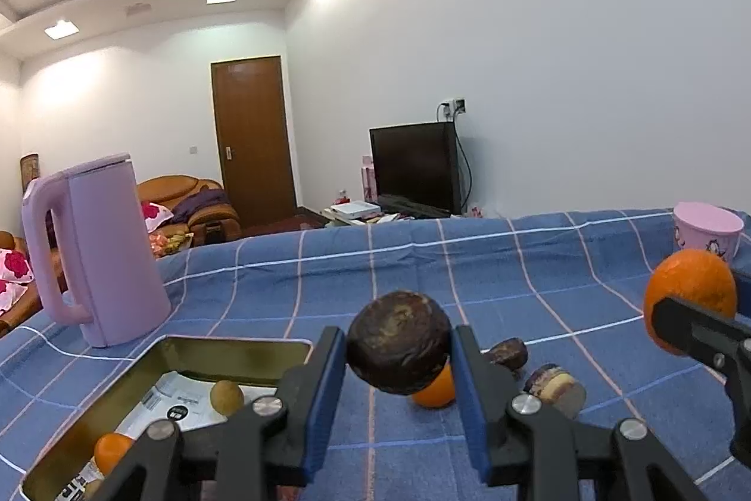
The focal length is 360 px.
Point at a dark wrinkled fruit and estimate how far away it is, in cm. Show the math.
Pixel: (399, 341)
Edge pixels: (372, 385), (427, 297)
Apparent size = √((427 - 372)² + (385 - 297)²) = 104 px
Physical size ≈ 3.6 cm
Distance from the camera = focal length · physical size / apparent size = 360 · 3.6 / 104 = 12.5 cm
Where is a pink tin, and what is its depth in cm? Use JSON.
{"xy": [706, 227], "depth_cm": 30.1}
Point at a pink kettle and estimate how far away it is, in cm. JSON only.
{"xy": [114, 282], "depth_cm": 32.4}
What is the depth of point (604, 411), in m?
0.20
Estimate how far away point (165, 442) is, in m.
0.06
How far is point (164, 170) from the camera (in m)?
3.46
